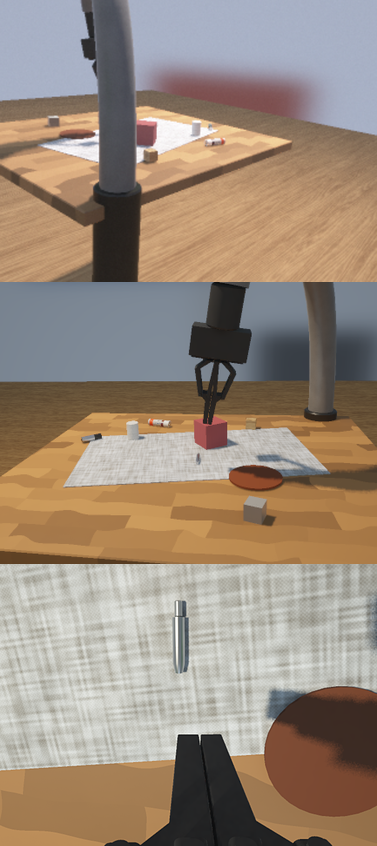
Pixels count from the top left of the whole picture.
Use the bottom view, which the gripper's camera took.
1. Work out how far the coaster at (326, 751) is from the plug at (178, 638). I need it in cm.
approx 13.3 centimeters
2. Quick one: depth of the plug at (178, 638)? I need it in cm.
Estimated at 19.6 centimeters.
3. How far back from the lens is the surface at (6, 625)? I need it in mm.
219 millimeters from the camera.
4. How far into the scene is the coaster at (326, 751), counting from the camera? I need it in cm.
20.8 centimeters from the camera.
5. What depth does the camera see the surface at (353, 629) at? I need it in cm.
Approximately 18.9 centimeters.
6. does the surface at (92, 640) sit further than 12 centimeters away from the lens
Yes.
